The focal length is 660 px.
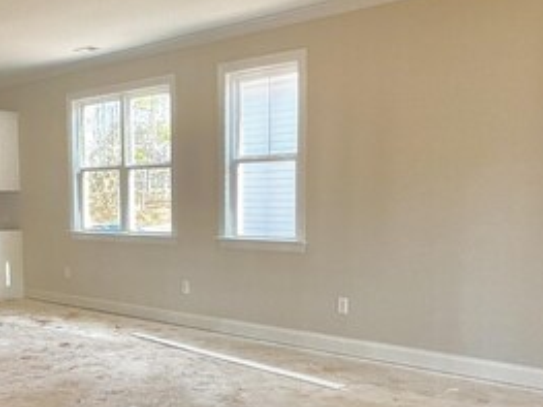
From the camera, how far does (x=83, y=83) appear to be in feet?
23.2

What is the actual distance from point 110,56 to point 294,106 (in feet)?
7.59

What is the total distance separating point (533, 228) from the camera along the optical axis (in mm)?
4303

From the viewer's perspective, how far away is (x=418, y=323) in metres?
4.73

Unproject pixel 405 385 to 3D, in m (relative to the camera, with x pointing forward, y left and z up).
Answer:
(4.25, -0.86, -1.19)

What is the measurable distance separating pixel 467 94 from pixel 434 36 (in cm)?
48

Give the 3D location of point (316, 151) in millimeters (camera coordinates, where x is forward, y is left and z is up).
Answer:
(5251, -334, 381)

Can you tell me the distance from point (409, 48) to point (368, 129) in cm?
60

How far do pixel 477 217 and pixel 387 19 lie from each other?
1.56 m

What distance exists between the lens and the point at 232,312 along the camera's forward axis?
5.80 m

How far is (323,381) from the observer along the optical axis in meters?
4.32

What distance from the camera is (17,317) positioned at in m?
6.50

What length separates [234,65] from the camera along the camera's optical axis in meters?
5.77

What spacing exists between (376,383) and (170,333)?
7.17 ft

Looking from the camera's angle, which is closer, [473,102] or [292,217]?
[473,102]

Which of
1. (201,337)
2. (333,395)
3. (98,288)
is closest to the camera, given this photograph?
(333,395)

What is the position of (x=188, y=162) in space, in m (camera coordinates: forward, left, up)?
(6.11, 0.78, 0.37)

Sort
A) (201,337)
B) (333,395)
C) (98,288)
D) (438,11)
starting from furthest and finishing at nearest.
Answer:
(98,288)
(201,337)
(438,11)
(333,395)

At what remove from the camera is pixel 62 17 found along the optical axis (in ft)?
17.4

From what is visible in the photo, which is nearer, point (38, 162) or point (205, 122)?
point (205, 122)

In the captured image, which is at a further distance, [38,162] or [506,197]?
[38,162]

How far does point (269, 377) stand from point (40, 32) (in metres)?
3.58

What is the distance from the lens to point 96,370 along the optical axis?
4.47m
